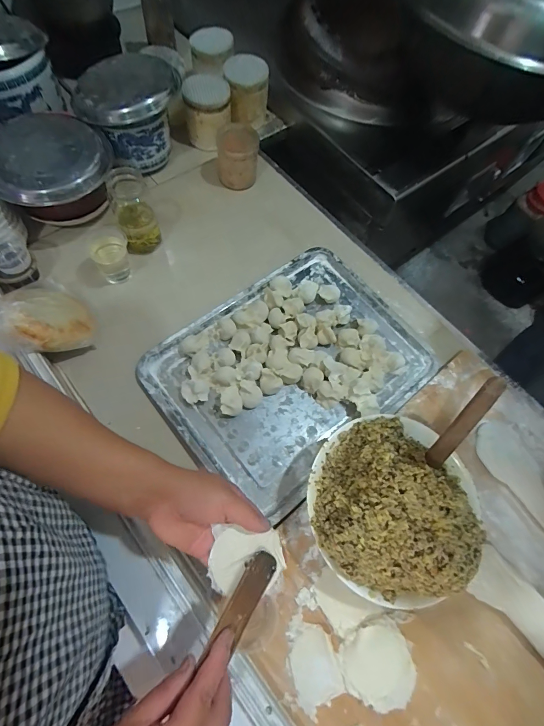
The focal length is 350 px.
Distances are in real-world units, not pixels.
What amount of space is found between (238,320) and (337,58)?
2.481 ft

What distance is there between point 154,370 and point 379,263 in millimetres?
491

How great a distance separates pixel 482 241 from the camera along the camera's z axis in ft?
6.064

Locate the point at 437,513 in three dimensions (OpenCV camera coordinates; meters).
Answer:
(0.170, 0.155, 0.362)

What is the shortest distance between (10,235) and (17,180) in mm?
90

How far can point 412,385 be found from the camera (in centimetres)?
60.8

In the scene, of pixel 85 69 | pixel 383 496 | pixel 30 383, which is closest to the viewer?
pixel 30 383

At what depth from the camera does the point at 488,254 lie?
1.759m

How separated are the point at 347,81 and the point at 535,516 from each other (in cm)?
100.4

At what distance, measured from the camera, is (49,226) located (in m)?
0.646

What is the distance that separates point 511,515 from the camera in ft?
1.703

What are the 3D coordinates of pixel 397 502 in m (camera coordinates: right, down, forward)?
(0.132, 0.147, 0.370)

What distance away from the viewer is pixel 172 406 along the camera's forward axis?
0.543m

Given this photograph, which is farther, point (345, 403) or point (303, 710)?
point (345, 403)

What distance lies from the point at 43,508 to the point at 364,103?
1044 millimetres

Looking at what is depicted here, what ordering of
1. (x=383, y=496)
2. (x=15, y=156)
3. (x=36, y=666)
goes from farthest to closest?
(x=15, y=156) → (x=383, y=496) → (x=36, y=666)

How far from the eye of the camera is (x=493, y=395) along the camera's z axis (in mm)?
454

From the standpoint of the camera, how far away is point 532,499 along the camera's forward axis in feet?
1.736

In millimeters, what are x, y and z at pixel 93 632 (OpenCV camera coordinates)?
(-174, 264, 344)

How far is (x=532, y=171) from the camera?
1.745 metres

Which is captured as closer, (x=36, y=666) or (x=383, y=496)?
(x=36, y=666)

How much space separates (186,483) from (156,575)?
187mm

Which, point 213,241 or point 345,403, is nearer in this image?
point 345,403
